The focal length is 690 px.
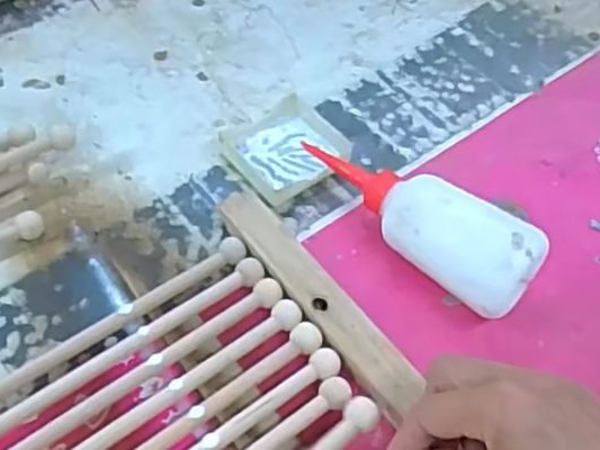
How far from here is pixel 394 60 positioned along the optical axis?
59.0 cm

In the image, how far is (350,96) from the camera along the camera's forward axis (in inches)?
22.06

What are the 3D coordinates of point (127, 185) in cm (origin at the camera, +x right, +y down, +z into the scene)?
(-12.4, -2.9, 49.1)

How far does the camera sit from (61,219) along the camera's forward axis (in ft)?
1.538

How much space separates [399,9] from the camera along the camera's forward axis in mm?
628

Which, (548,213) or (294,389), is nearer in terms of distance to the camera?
(294,389)

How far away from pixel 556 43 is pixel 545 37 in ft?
0.038

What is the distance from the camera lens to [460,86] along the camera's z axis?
57.6 cm

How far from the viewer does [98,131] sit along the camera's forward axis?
51.9 centimetres

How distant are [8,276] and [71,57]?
210mm

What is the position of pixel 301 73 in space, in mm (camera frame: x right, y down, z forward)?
(1, -127, 573)

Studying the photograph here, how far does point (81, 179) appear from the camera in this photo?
0.490 metres

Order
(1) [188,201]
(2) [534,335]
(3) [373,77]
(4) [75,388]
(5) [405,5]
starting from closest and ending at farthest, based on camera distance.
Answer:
(4) [75,388] < (2) [534,335] < (1) [188,201] < (3) [373,77] < (5) [405,5]

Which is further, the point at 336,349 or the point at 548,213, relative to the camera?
the point at 548,213

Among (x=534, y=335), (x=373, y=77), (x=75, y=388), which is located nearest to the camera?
(x=75, y=388)

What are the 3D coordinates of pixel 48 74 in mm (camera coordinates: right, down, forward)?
(-202, -121, 548)

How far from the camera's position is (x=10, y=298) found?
430 millimetres

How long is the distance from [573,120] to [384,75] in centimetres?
15.8

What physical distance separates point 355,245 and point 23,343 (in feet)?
0.735

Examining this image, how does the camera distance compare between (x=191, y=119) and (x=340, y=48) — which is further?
(x=340, y=48)

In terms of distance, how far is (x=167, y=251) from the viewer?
18.14 inches

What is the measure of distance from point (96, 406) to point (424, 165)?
0.944ft

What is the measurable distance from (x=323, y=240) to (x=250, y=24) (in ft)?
0.762
